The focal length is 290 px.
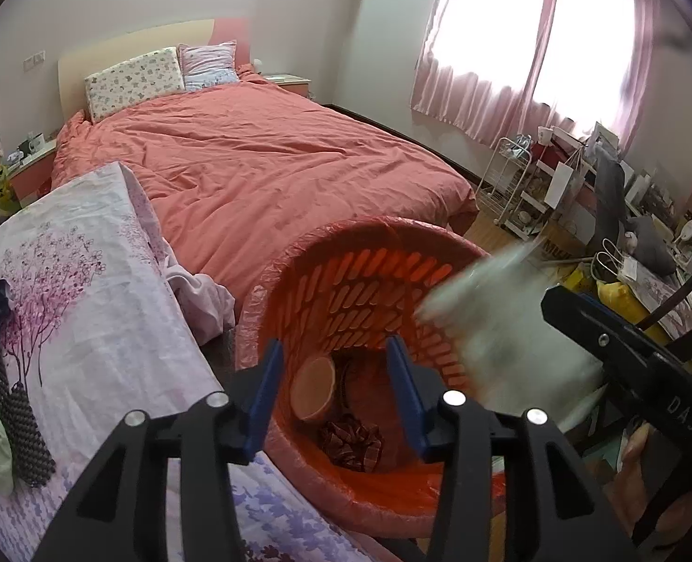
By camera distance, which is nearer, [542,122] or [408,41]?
[542,122]

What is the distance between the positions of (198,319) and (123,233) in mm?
231

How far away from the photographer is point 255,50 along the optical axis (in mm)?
1736

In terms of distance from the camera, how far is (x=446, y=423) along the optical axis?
70mm

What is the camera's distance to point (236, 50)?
1531 mm

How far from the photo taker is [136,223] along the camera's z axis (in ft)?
0.708

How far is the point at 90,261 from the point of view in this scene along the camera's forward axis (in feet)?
0.559

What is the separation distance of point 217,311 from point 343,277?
24.3cm

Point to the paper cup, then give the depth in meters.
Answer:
[313,387], 0.366 meters

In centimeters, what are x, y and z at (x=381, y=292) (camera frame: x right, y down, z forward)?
(4.2, 1.4, 34.3)

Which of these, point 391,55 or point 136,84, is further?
point 391,55

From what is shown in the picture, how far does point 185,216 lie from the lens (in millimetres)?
572

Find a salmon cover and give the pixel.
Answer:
[254, 172]

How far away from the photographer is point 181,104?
1191mm

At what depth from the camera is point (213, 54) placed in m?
1.396

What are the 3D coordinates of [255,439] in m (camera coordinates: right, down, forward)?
(-0.024, 0.042, 0.066)

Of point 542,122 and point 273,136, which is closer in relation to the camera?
point 273,136

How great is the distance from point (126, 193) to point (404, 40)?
8.730 ft

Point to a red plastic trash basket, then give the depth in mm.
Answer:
[376,270], 317 mm

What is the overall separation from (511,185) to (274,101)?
1.713 meters
